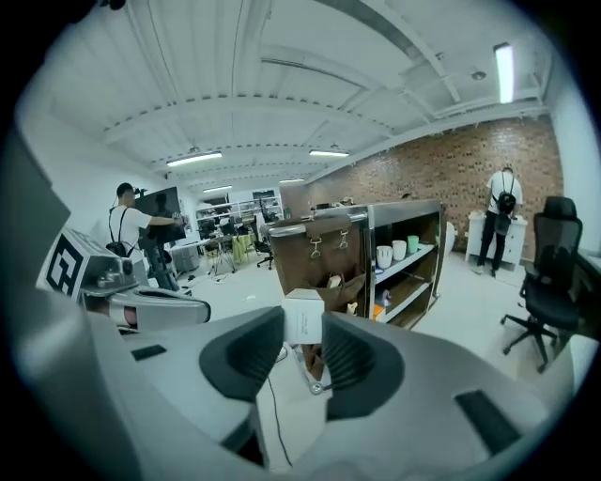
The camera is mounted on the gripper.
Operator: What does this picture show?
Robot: A gripper holds a small pale box in a bright workspace with a shelf unit, office chairs and people in the background.
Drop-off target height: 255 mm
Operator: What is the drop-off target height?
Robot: The drop-off target height is 255 mm.
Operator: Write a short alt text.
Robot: Fisheye view of a gripper holding a small white box in a large room.
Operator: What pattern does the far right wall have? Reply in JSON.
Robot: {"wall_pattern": "brick"}
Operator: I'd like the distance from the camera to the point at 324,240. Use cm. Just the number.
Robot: 41
